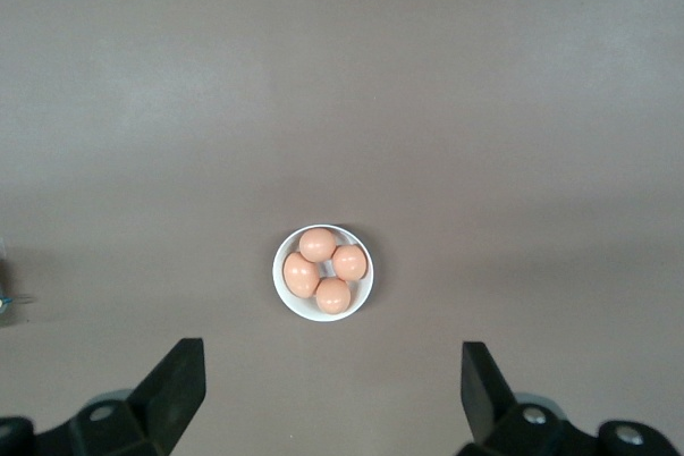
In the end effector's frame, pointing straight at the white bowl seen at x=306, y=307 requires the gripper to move down.
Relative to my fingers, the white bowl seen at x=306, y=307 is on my left.
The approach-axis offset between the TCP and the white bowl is 35.8 centimeters.
